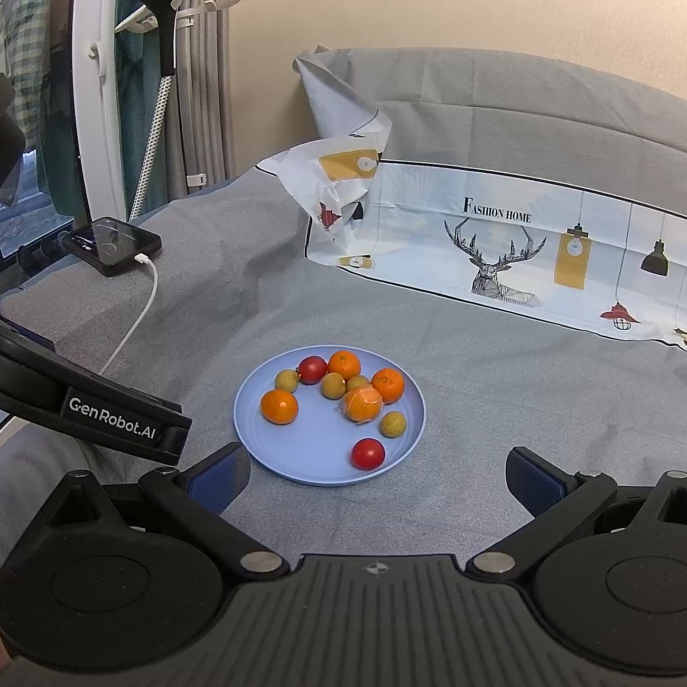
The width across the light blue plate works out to 19.5 centimeters.
